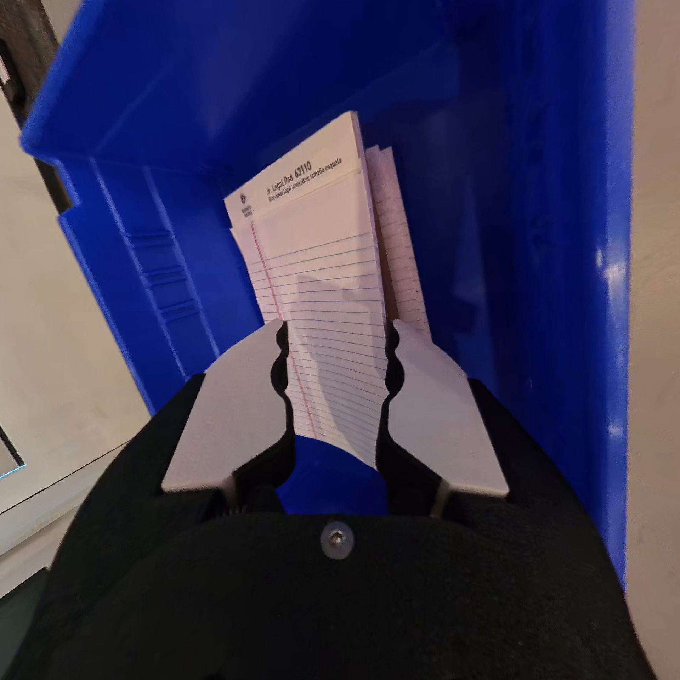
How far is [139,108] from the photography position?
0.12 m

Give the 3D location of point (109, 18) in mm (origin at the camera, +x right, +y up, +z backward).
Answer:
(-69, 97, -86)

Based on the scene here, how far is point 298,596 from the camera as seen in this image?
0.04m

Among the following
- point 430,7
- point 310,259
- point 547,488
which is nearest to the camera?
point 547,488

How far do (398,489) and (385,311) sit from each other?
9.3 cm

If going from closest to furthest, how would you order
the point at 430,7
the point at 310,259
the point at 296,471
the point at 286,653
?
the point at 286,653, the point at 430,7, the point at 310,259, the point at 296,471

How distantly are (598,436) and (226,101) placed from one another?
18.3 centimetres

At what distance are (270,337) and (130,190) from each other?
5.34 inches

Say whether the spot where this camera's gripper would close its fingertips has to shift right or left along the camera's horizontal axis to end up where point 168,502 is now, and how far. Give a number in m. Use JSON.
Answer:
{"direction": "left", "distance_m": 0.034}

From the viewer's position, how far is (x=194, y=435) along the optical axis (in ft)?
0.23

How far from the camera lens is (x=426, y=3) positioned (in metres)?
0.11

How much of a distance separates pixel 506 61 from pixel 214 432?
0.521ft

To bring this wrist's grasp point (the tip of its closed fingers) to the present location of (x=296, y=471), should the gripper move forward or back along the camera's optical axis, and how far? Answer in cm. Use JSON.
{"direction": "forward", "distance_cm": 12.9}

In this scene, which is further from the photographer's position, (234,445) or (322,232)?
(322,232)

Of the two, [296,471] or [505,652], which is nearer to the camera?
[505,652]

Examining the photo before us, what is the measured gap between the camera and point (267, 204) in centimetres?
17.1

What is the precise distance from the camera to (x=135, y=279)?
16.5 cm

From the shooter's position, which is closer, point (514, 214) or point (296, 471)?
point (514, 214)

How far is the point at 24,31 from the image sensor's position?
1479mm

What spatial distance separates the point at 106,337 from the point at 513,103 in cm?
263.5

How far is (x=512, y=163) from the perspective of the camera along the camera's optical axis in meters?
0.12

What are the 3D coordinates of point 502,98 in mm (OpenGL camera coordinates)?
(67, 100, -118)

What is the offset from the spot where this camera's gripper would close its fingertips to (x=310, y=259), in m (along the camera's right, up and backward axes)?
(-0.016, 0.038, -0.019)

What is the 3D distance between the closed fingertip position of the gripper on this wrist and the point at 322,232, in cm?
5.0

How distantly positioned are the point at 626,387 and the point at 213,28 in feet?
0.51

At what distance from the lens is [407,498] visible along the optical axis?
2.33 inches

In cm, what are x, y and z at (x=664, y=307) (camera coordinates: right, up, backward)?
(13.6, 1.4, -12.0)
